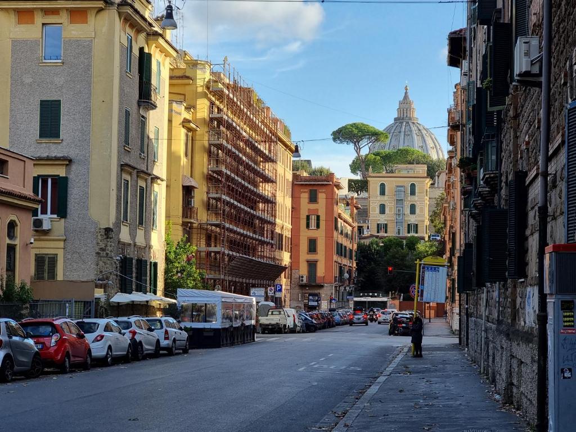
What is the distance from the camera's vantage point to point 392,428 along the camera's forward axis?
14406mm

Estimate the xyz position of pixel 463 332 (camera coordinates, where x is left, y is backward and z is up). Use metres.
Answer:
(-7.82, -42.97, -5.21)

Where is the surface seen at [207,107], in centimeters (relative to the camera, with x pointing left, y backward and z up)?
(538, -6412, 725)

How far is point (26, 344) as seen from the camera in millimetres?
22594

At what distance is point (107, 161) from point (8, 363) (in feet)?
67.1

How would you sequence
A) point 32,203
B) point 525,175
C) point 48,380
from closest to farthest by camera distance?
point 525,175
point 48,380
point 32,203

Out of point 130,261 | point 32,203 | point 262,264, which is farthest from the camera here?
point 262,264

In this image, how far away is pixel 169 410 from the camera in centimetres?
1587

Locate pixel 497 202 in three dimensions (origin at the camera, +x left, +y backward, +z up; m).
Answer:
(-4.70, -21.59, 0.31)

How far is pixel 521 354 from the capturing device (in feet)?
48.3

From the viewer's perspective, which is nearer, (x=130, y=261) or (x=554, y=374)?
(x=554, y=374)

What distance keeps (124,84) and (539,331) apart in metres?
33.6

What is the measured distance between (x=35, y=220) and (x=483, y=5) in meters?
23.7

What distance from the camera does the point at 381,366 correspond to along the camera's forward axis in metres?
30.8

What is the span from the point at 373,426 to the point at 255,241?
64828mm

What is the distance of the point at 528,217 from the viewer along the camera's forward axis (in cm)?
1567

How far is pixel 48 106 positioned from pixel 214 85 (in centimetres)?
2379

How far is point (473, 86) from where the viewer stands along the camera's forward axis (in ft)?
104

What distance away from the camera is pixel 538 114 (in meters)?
13.8

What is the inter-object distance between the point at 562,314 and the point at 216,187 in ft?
187

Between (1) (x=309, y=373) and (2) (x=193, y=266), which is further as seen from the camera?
(2) (x=193, y=266)

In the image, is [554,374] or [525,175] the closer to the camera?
[554,374]

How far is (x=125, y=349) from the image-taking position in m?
30.1
